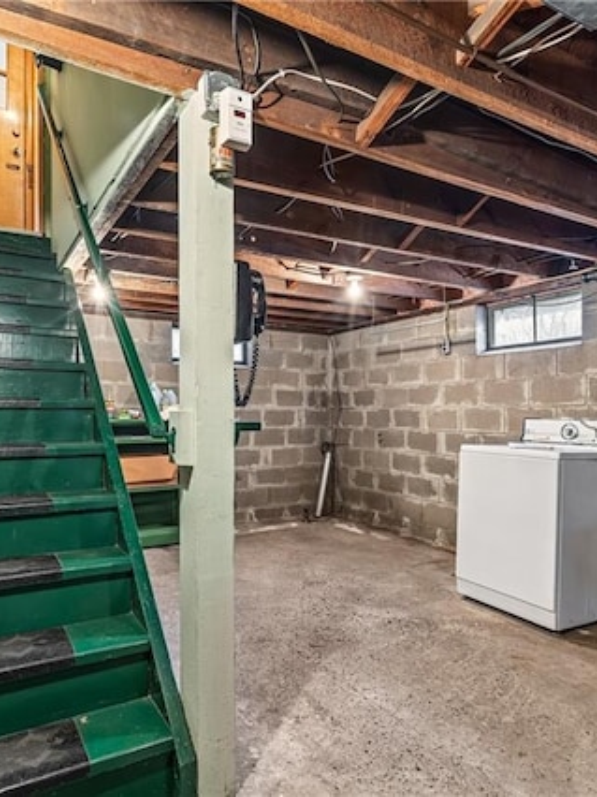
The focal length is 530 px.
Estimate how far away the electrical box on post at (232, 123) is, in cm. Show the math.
Edge pixels: (235, 87), (234, 150)
Actual span ~ 16.9 cm
Span in pixels = sqrt((235 - 234)**2 + (150 - 87)**2) = 63 px
Depth = focal length * actual span / span in pixels = 530 * 16.9 / 63 = 142.2 cm
